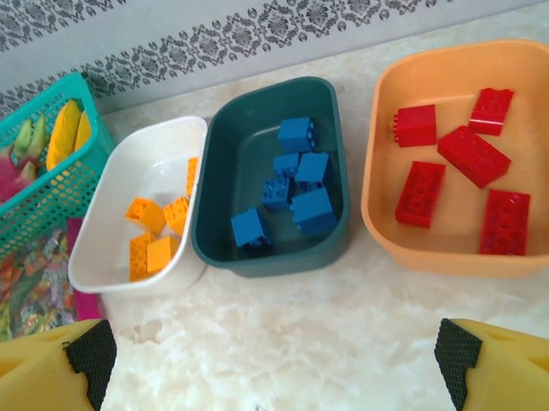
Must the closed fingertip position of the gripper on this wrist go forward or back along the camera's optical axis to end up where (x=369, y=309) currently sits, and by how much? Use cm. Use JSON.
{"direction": "forward", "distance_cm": 21.9}

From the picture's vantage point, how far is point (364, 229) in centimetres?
35.6

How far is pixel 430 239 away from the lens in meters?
0.32

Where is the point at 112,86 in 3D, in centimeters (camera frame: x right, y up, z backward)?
(-30.6, 23.3, -63.2)

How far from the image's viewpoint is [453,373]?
86mm

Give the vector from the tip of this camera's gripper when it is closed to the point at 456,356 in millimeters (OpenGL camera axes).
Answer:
(45, -2, 9)

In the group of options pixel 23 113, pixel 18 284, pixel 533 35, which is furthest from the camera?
pixel 23 113

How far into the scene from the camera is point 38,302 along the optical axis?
0.42 meters

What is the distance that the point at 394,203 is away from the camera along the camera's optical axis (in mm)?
354

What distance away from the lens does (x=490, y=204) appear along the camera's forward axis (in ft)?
0.98

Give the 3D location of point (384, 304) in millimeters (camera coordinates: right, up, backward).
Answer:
(101, -88, -310)

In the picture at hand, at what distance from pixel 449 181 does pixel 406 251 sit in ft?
0.43

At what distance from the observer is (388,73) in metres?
0.37

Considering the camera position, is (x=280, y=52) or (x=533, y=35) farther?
(x=280, y=52)

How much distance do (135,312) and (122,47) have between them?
0.43 metres

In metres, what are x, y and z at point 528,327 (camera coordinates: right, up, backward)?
(0.200, -0.093, -0.262)

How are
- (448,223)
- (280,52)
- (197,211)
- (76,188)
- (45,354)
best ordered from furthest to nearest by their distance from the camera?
1. (280,52)
2. (76,188)
3. (197,211)
4. (448,223)
5. (45,354)

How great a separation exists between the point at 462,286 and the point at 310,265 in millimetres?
135

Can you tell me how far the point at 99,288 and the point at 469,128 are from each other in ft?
1.42

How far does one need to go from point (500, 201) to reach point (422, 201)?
64mm

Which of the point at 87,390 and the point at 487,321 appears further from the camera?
the point at 487,321

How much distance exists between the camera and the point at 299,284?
0.35 m

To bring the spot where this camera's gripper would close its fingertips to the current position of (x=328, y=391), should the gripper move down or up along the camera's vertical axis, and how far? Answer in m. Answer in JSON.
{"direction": "down", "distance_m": 0.122}

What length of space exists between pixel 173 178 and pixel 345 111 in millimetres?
265

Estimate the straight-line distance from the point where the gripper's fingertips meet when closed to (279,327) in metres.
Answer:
0.25

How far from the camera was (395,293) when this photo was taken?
0.31 metres
